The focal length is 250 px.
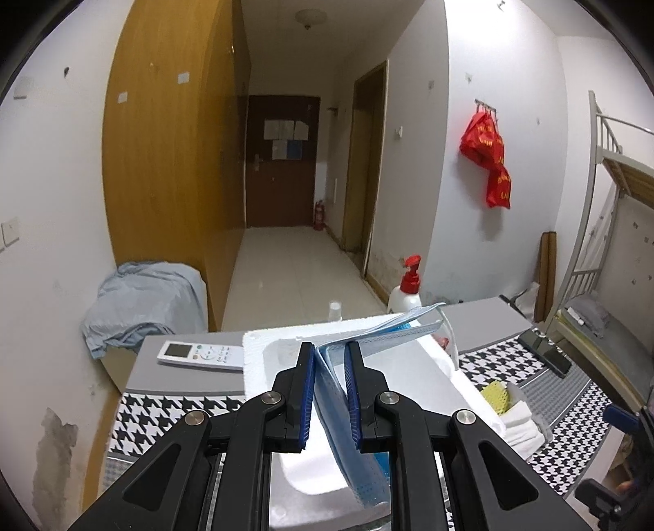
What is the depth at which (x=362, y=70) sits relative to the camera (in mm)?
1884

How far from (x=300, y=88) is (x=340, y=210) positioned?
202.7cm

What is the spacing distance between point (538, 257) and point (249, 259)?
116.53 inches

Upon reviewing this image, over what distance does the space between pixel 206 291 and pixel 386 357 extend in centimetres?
124.8

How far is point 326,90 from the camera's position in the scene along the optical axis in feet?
9.46

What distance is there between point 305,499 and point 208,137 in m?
1.57

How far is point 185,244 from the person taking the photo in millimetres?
1151

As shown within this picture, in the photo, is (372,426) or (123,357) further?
(123,357)

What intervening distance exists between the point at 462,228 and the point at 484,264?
1.351 feet

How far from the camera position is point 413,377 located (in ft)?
0.69

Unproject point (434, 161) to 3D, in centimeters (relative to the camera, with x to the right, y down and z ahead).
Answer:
(60.3, -70.3, 122.7)

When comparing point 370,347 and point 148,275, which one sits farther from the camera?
point 148,275

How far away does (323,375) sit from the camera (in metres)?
0.11

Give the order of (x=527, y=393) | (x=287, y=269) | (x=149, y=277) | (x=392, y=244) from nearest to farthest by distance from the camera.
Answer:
1. (x=527, y=393)
2. (x=149, y=277)
3. (x=392, y=244)
4. (x=287, y=269)

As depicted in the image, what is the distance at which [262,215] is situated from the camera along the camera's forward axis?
141.70 inches

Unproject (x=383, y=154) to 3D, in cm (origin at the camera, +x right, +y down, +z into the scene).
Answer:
(43.9, -105.2, 180.8)

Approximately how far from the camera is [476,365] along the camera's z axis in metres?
0.40

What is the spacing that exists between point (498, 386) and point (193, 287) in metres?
1.27

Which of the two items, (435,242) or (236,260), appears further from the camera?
(236,260)

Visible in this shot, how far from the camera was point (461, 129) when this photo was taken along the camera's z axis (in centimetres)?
106.5

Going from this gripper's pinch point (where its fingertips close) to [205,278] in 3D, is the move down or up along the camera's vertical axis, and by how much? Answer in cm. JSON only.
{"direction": "up", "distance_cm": 6.8}

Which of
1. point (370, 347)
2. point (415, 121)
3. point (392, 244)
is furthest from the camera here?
point (392, 244)

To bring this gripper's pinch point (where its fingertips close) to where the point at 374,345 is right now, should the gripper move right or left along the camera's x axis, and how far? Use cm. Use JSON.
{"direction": "right", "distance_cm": 2.5}

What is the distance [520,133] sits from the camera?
1.13 metres

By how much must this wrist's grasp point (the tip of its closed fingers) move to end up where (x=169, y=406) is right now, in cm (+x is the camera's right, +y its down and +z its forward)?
(-23.9, 14.8, 15.7)

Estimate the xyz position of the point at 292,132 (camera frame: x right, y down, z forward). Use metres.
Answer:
(-0.522, -2.183, 3.110)

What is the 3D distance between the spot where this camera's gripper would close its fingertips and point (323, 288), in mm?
2063
